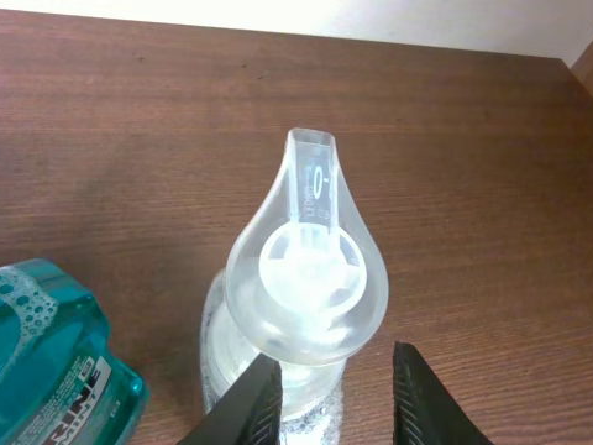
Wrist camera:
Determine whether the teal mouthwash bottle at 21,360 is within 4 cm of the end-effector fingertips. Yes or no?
no
